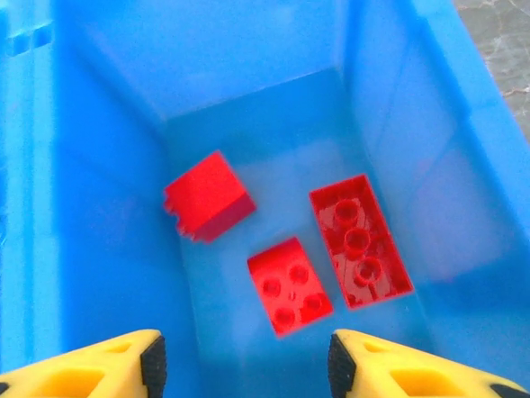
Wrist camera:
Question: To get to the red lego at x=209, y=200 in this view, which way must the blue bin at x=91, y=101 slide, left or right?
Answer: right

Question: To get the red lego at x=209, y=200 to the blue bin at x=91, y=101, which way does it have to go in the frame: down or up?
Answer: up

